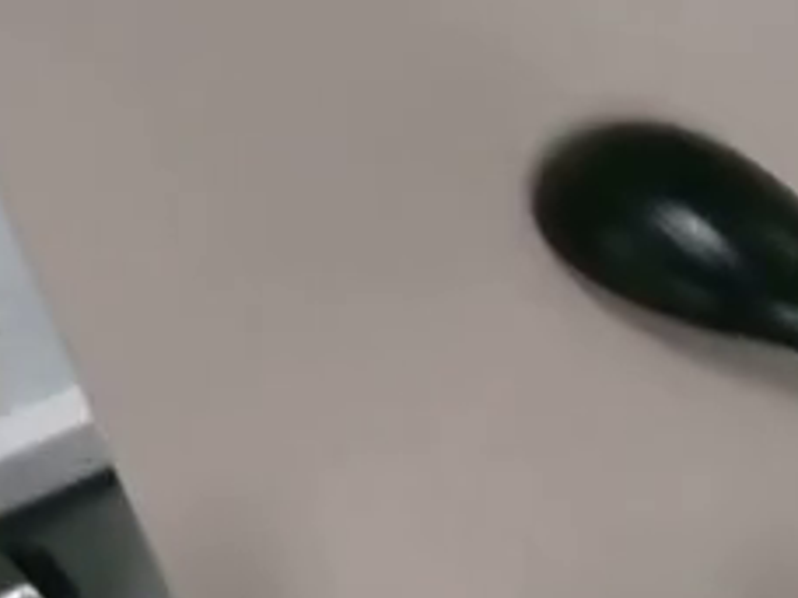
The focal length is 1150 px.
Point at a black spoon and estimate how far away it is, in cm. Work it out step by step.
Location: (670, 218)
Edges: (675, 315), (739, 156)
Size in the image = √((739 − 675)² + (315 − 156)²) = 171 px
Physical size ≈ 3.7 cm
Distance from the camera = focal length × physical size ÷ size in the image = 1150 × 3.7 ÷ 171 = 24.9 cm
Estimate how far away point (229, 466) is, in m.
0.23
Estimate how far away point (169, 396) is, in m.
0.23
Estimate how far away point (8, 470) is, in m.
0.53
